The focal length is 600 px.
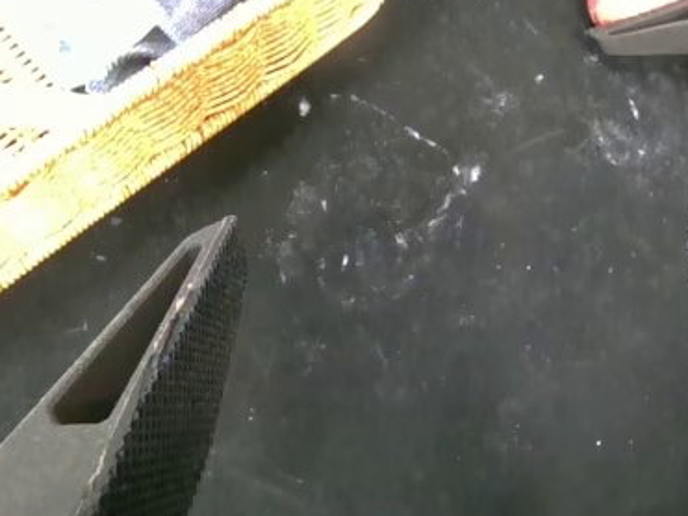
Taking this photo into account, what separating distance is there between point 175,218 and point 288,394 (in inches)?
3.76

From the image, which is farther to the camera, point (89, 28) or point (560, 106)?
point (560, 106)

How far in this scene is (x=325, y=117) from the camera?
0.986 ft

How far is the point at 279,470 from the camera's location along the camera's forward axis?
260 millimetres

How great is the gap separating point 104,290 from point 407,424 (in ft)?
0.48

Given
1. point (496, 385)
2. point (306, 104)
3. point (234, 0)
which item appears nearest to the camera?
point (234, 0)

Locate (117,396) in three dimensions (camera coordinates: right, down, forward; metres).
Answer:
(-0.029, 0.018, 0.081)

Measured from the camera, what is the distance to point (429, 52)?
0.31m

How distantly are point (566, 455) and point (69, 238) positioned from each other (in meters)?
0.24

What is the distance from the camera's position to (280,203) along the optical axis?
289 mm

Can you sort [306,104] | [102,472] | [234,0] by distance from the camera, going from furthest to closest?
[306,104] → [234,0] → [102,472]

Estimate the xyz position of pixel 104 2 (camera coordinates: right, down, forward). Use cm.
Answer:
(-9.9, -10.6, 26.1)

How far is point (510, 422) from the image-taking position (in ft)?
0.88

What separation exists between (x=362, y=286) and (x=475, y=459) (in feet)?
0.30

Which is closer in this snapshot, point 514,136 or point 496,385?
point 496,385

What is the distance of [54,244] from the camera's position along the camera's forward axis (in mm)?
276

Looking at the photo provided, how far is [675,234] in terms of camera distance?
11.53 inches

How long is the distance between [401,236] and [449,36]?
11.6 centimetres

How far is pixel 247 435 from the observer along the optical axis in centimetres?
26.3

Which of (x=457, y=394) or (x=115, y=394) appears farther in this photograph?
(x=457, y=394)

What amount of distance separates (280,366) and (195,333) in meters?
0.18

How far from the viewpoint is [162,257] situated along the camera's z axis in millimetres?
281

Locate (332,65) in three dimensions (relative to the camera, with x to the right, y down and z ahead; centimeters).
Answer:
(-0.5, -9.8, 30.8)
